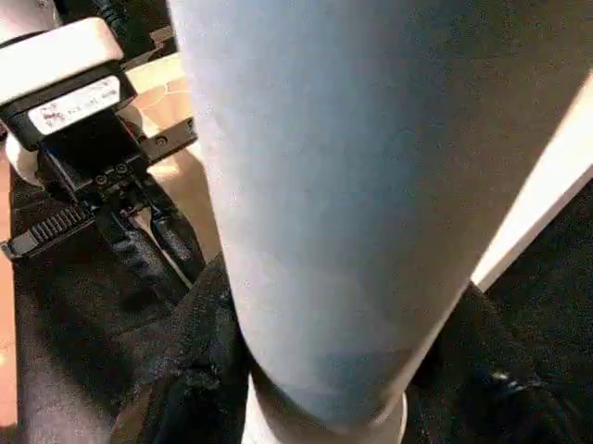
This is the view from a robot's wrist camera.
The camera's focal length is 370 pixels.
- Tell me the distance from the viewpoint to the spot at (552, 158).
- 28.4 cm
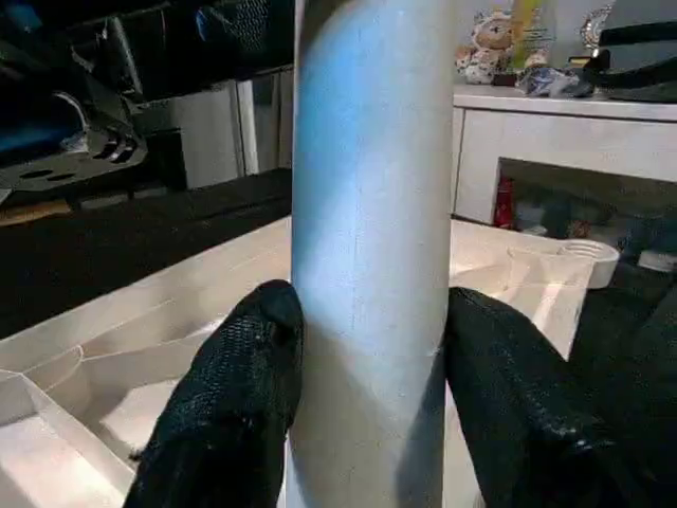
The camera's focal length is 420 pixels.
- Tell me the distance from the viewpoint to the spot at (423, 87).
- 9.8 cm
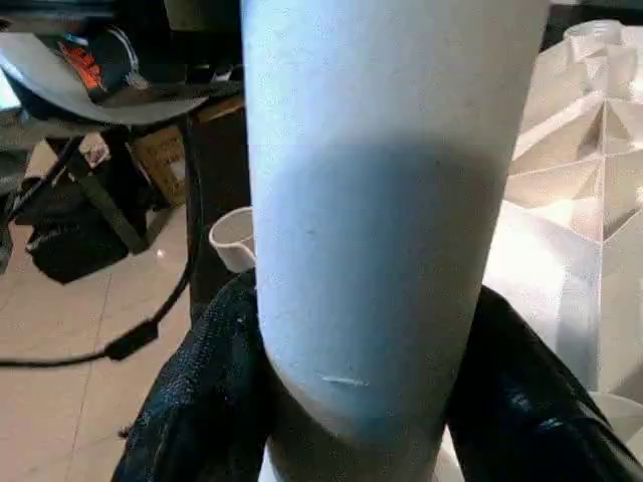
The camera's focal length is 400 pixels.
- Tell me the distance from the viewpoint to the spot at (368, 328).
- 6.4 cm
